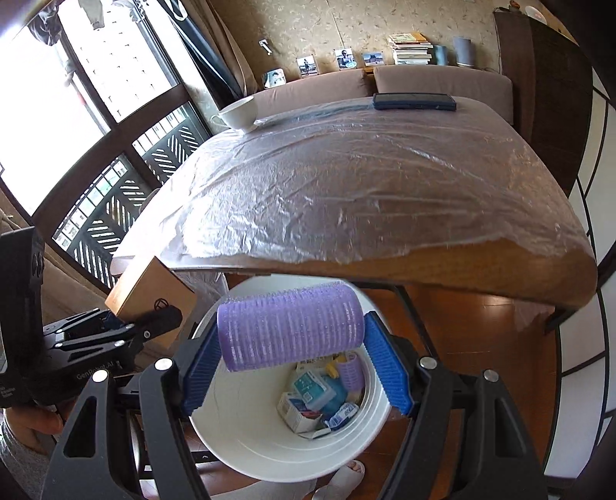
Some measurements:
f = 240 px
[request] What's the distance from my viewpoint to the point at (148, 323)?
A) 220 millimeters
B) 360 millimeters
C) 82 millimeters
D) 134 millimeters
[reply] D)
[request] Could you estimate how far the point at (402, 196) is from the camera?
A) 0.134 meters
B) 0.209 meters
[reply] B)
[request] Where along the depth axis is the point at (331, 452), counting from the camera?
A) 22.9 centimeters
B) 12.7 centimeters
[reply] A)
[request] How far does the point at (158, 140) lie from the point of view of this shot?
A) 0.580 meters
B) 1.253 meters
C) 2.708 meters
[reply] B)
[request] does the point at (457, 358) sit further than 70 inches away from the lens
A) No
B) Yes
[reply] A)
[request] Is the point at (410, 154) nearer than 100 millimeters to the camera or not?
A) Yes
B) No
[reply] B)
